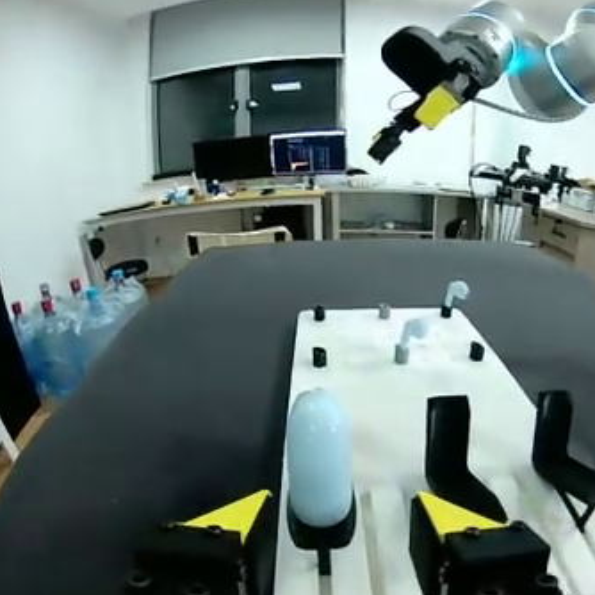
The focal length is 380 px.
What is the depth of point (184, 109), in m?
2.318
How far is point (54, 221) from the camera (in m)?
1.689
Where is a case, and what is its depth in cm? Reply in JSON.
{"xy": [319, 451], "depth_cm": 12.5}
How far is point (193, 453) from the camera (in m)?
0.198
